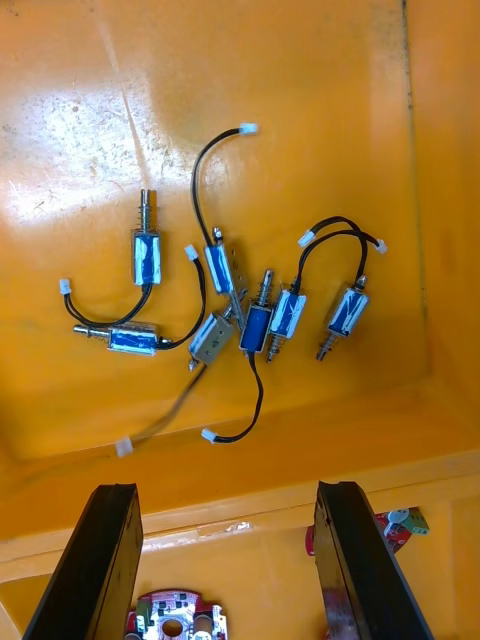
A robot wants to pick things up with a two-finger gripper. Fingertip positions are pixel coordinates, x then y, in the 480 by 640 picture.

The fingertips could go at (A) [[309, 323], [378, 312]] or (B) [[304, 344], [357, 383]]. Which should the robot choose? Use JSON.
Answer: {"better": "A", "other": "slips"}

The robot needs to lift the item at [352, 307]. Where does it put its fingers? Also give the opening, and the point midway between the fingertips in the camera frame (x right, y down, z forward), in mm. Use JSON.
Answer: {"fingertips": [[311, 308], [365, 326]], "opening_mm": 37, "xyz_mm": [68, 5, 247]}

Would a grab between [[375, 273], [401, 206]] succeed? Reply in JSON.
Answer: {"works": false, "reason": "misses"}

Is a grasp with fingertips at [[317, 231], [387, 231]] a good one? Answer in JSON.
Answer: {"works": false, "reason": "slips"}

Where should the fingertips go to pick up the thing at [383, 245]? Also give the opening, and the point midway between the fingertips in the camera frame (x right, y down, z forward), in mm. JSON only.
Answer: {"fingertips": [[337, 261], [365, 193]], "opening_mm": 41, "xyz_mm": [70, -48, 228]}

